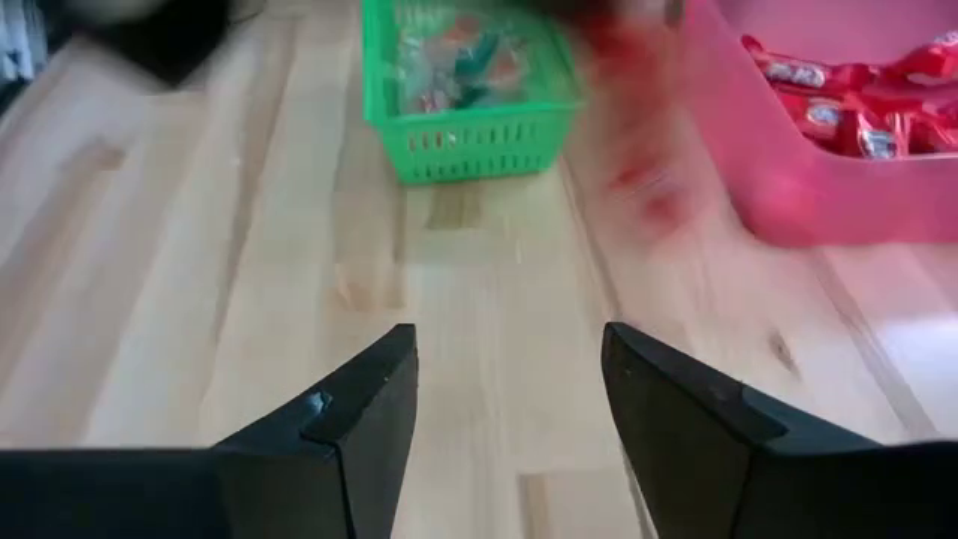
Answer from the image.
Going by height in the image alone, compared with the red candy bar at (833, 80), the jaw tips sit lower.
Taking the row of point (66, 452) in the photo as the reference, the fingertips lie above it.
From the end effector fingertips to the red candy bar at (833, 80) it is 32.2 centimeters.
